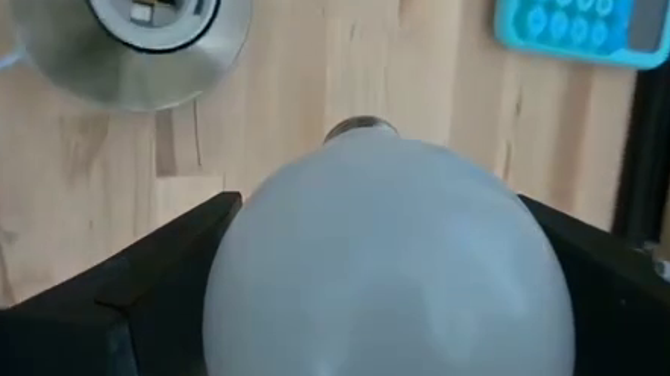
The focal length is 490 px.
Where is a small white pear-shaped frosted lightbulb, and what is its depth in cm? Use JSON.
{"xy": [387, 290], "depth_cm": 6.7}
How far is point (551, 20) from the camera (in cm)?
29.1
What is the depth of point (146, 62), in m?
0.21
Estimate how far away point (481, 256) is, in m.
0.07
